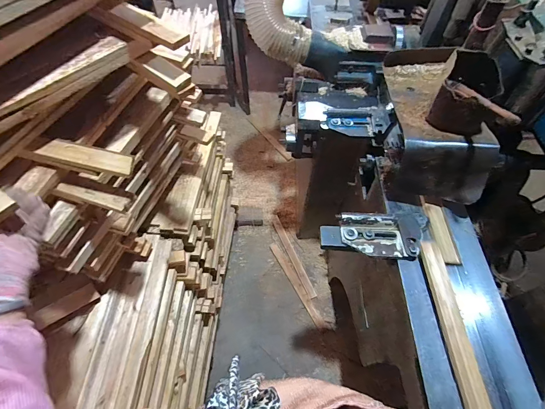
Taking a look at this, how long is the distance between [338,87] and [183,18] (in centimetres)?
132.0

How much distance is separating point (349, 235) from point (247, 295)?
86.2cm

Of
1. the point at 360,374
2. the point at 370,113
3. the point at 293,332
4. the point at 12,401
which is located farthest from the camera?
the point at 293,332

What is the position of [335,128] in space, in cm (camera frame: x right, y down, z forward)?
(19.9, -24.0, 93.2)

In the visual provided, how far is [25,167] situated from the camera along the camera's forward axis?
49.9 centimetres

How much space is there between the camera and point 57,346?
666 millimetres

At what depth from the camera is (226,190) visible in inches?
49.57

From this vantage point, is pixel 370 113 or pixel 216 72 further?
pixel 216 72

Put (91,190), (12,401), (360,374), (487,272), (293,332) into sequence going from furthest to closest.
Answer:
(293,332) > (360,374) > (487,272) > (91,190) > (12,401)

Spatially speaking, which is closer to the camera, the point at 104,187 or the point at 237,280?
the point at 104,187

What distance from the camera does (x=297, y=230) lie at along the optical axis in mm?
1603

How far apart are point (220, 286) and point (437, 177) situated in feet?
2.87

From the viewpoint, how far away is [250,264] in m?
1.50

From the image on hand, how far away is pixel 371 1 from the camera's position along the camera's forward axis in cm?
127.7

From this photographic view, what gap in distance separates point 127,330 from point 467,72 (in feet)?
3.49

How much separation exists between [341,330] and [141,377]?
89.7 cm

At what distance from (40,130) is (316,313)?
1227 millimetres

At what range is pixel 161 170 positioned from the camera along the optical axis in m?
0.79

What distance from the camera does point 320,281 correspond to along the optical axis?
1446 millimetres

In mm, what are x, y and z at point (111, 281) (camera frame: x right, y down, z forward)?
(-408, 196, 744)

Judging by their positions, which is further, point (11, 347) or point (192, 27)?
point (192, 27)

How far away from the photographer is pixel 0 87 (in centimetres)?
44.2

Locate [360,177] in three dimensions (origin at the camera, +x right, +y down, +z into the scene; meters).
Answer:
(0.310, -0.095, 1.031)
